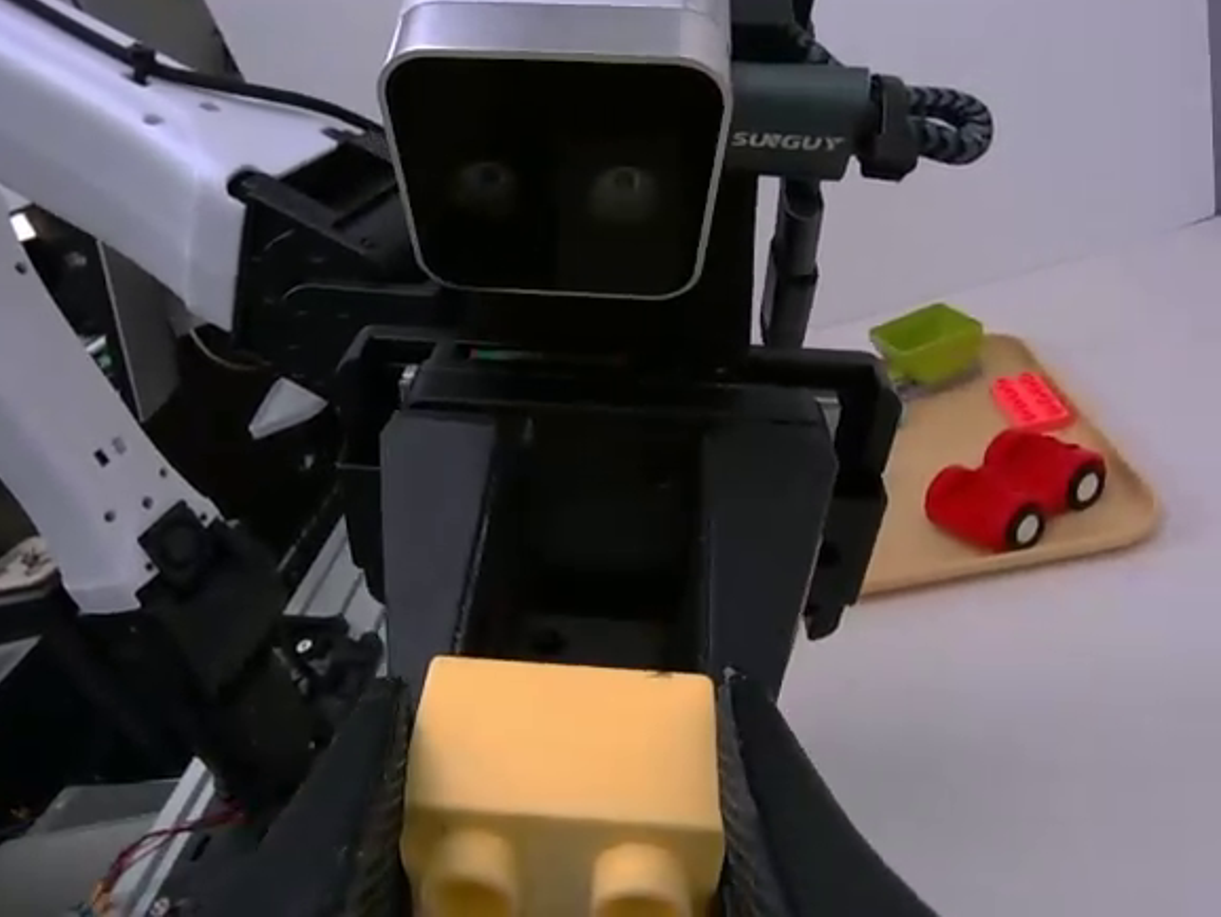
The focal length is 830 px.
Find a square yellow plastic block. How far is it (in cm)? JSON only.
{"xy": [560, 795], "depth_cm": 7.4}
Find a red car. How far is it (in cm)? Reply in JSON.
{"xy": [1063, 474], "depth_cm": 46.9}
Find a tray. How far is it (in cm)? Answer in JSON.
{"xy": [947, 429], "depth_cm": 58.9}
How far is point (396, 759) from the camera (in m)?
0.073
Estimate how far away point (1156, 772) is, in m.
0.342
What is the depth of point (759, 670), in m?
0.108
